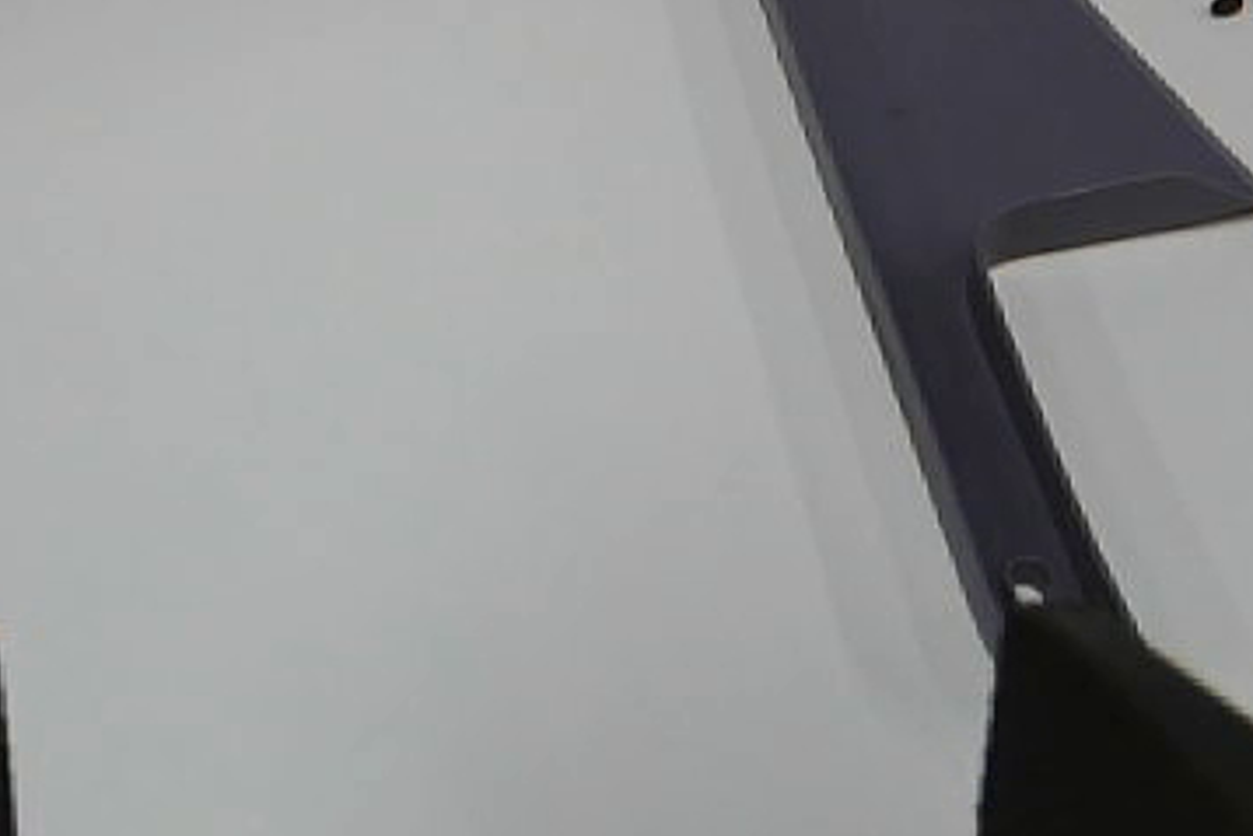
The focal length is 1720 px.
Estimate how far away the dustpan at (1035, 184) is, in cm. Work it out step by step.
Physical span ≈ 11.3 cm
Edges: (847, 251), (1203, 126)
Apparent span = √((1203 - 847)² + (251 - 126)²) = 377 px
Depth = focal length × physical span / apparent span = 1720 × 11.3 / 377 = 51.6 cm
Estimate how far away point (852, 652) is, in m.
0.410
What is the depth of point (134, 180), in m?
0.558
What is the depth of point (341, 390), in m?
0.485
